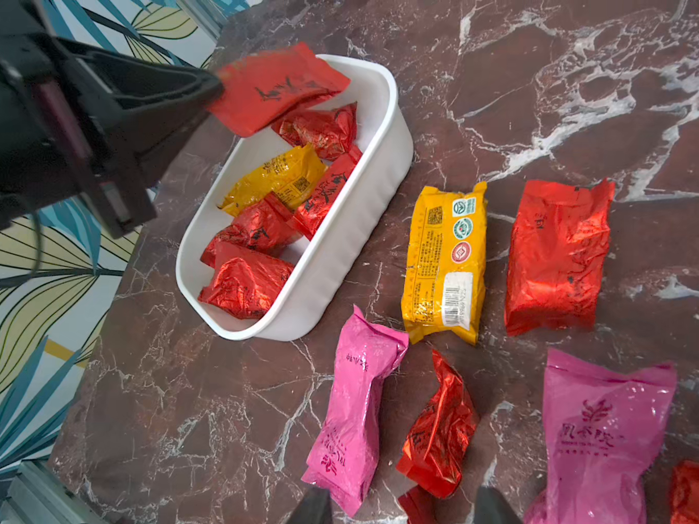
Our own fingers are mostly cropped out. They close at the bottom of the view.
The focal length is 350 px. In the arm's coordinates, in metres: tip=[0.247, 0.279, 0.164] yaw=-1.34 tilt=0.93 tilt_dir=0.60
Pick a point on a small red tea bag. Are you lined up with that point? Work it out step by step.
Small red tea bag: at (437, 441)
Where the gripper would land if lowered vertically: (505, 478)
Gap right in the picture ≈ -0.034 m
Gap up in the picture ≈ 0.020 m
Picture right, in the arm's axes = (cos(yaw), sin(yaw)) = (cos(-1.34), sin(-1.34)) = (0.229, -0.973)
Picture up, in the arm's axes = (-sin(yaw), cos(yaw)) = (0.973, 0.229)
Move = gap right × picture right + gap up × picture up = -0.034 × (0.229, -0.973) + 0.020 × (0.973, 0.229) = (0.012, 0.038) m
New position = tip + move = (0.247, 0.279) + (0.012, 0.038) = (0.259, 0.317) m
Distance to move = √(0.012² + 0.038²) = 0.040 m
Lined up (within 0.02 m)? 0.040 ≥ 0.02, so no
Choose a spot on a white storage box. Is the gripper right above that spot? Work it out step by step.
White storage box: at (323, 257)
Where the gripper would land if lowered vertically: (505, 478)
Gap right in the picture ≈ -0.116 m
Gap up in the picture ≈ 0.148 m
Picture right, in the arm's axes = (cos(yaw), sin(yaw)) = (cos(-1.34), sin(-1.34)) = (0.229, -0.973)
Picture up, in the arm's axes = (-sin(yaw), cos(yaw)) = (0.973, 0.229)
Move = gap right × picture right + gap up × picture up = -0.116 × (0.229, -0.973) + 0.148 × (0.973, 0.229) = (0.117, 0.147) m
New position = tip + move = (0.247, 0.279) + (0.117, 0.147) = (0.364, 0.426) m
Distance to move = √(0.117² + 0.147²) = 0.188 m
Lined up (within 0.02 m)? 0.188 ≥ 0.02, so no
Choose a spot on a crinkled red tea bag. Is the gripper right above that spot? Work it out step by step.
Crinkled red tea bag: at (251, 275)
Where the gripper would land if lowered vertically: (505, 478)
Gap right in the picture ≈ -0.191 m
Gap up in the picture ≈ 0.148 m
Picture right, in the arm's axes = (cos(yaw), sin(yaw)) = (cos(-1.34), sin(-1.34)) = (0.229, -0.973)
Picture up, in the arm's axes = (-sin(yaw), cos(yaw)) = (0.973, 0.229)
Move = gap right × picture right + gap up × picture up = -0.191 × (0.229, -0.973) + 0.148 × (0.973, 0.229) = (0.100, 0.220) m
New position = tip + move = (0.247, 0.279) + (0.100, 0.220) = (0.347, 0.499) m
Distance to move = √(0.100² + 0.220²) = 0.242 m
Lined up (within 0.02 m)? 0.242 ≥ 0.02, so no
